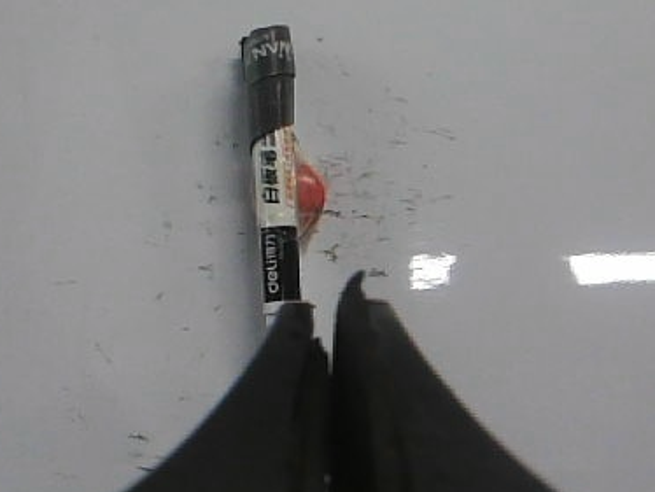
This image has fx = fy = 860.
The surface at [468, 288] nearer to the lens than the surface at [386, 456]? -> No.
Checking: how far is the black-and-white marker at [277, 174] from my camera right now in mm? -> 324 mm.
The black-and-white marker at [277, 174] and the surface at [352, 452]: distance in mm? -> 228 mm.
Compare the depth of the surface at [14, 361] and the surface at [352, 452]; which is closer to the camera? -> The surface at [352, 452].
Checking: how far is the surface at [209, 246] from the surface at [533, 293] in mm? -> 131 mm.
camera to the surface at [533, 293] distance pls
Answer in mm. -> 344 mm.
